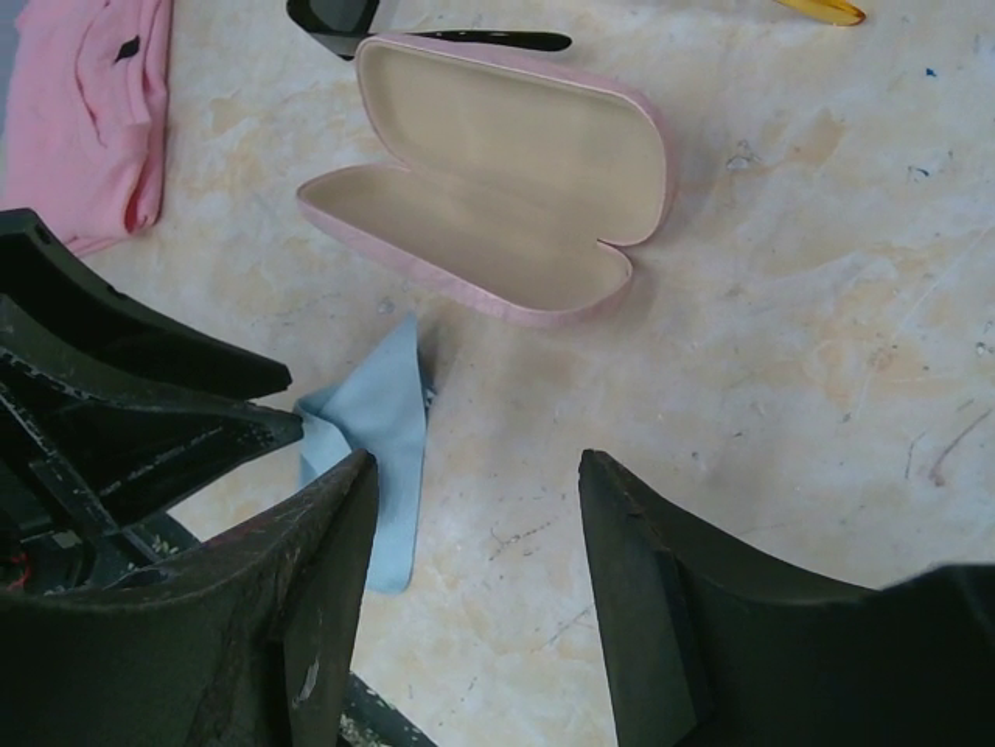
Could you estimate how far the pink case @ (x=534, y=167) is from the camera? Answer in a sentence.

From the viewpoint of this photo, the pink case @ (x=534, y=167) is 27.0 centimetres away.

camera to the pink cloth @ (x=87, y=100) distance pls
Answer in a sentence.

The range from the camera to the pink cloth @ (x=87, y=100) is 44.7 centimetres.

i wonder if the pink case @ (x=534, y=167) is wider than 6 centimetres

Yes

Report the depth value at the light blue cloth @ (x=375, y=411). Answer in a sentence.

The camera sees the light blue cloth @ (x=375, y=411) at a depth of 29.4 centimetres.

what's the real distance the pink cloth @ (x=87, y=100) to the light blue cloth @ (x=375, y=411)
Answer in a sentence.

Taking depth into account, the pink cloth @ (x=87, y=100) and the light blue cloth @ (x=375, y=411) are 36.5 centimetres apart.

